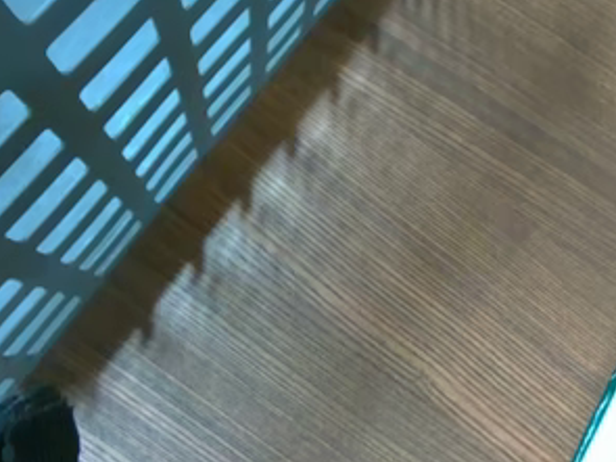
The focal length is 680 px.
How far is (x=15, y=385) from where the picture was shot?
0.297m

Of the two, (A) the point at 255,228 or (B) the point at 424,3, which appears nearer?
(A) the point at 255,228

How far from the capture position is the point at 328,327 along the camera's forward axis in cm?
32.9

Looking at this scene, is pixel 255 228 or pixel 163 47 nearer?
pixel 163 47

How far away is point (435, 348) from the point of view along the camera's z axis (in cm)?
32.4

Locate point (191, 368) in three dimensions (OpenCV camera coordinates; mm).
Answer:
(-51, 62, 328)

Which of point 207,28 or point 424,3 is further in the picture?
point 424,3

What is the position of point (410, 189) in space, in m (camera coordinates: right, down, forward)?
(0.053, -0.021, 0.344)

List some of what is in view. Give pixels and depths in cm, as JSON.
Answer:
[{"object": "gray basket", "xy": [9, 55], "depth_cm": 13.9}]

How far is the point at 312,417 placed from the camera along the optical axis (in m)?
0.320

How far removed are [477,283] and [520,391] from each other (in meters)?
0.056

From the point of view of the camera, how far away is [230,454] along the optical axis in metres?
0.318

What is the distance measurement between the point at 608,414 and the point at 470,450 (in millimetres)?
69

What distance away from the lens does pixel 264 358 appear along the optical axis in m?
0.327

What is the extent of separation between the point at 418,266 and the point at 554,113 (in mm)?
115

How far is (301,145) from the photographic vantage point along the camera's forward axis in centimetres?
35.3

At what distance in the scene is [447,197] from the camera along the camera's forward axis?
0.343 metres

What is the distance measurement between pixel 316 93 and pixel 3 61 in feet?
0.769
